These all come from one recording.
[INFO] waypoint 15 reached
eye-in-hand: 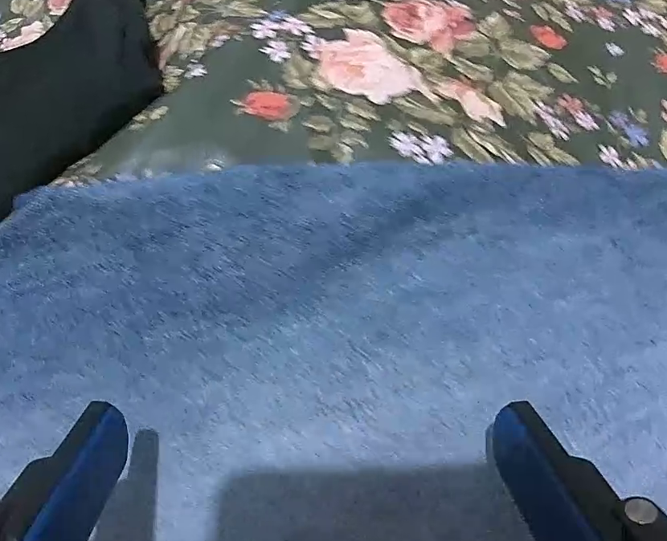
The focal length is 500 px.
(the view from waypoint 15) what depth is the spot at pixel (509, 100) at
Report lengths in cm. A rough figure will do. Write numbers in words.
Twenty-four centimetres.
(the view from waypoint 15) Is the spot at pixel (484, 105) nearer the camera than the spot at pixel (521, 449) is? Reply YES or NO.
NO.
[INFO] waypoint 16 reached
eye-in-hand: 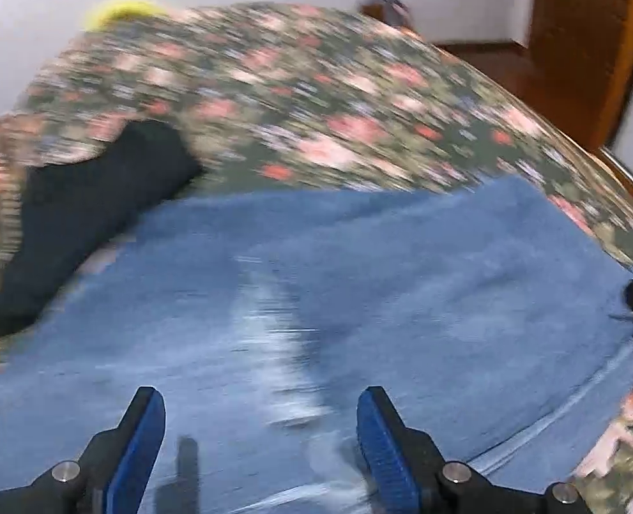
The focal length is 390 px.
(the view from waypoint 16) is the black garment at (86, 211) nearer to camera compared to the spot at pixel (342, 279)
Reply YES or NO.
NO.
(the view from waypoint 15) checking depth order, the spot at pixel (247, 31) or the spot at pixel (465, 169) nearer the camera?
The spot at pixel (465, 169).
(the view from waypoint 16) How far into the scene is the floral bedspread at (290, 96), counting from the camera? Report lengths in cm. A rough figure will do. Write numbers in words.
Forty-four centimetres.
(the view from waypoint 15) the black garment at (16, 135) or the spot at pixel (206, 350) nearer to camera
The spot at pixel (206, 350).
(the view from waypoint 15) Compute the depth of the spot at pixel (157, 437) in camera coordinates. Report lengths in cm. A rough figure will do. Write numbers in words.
Twelve centimetres.
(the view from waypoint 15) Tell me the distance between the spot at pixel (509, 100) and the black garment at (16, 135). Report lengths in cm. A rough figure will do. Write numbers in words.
Twenty-nine centimetres.
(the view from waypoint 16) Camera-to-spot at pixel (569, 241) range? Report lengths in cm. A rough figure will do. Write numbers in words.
Twenty-six centimetres.
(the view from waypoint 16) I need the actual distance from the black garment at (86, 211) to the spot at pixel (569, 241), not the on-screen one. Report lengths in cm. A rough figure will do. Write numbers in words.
Forty-two centimetres.
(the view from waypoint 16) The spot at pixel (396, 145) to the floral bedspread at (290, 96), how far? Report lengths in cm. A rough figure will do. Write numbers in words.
Fifteen centimetres.
